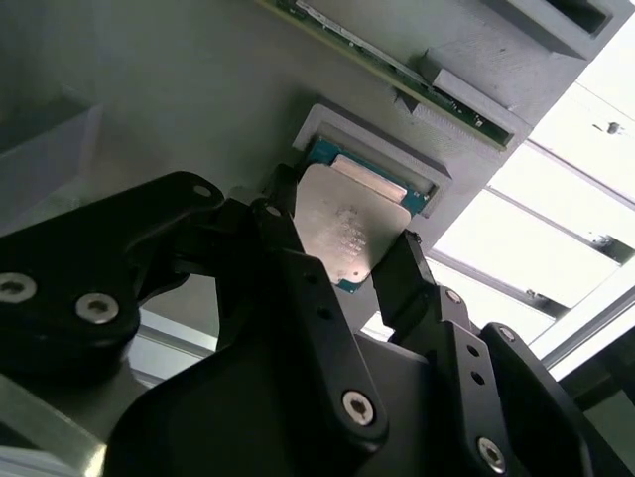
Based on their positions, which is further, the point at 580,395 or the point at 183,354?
the point at 580,395

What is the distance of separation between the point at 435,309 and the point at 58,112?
139 mm

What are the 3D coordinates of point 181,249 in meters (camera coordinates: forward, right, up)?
(0.101, -0.035, -0.003)

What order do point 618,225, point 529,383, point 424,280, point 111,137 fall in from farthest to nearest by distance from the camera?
point 618,225
point 111,137
point 424,280
point 529,383

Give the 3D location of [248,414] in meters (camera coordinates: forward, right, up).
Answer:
(0.062, -0.011, -0.028)

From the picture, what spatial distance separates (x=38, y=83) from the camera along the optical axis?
0.458 feet

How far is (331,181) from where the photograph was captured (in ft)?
0.45

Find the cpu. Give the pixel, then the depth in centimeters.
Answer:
[349,222], 14.4 centimeters

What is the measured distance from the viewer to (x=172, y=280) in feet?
0.32

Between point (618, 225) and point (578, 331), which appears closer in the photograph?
point (618, 225)

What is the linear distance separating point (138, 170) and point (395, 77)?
10.5 centimetres

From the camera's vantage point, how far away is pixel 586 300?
192mm

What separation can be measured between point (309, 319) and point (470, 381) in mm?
37

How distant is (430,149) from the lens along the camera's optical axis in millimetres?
146

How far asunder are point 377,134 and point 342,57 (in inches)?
1.11

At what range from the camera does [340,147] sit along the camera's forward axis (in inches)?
5.35

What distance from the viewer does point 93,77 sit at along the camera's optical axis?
138 mm

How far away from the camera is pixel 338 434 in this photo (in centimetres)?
5.6
